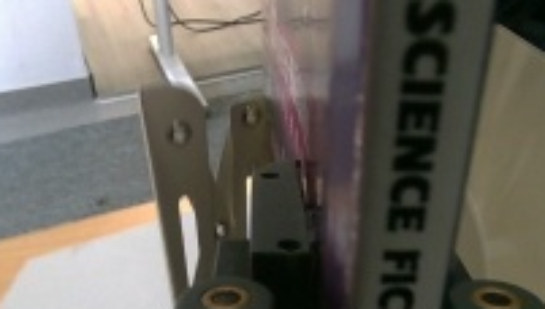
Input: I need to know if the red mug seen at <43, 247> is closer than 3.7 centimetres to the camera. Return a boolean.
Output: Not found.
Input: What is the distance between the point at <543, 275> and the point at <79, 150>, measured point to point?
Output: 152.7 centimetres.
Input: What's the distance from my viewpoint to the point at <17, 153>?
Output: 163.4 centimetres.
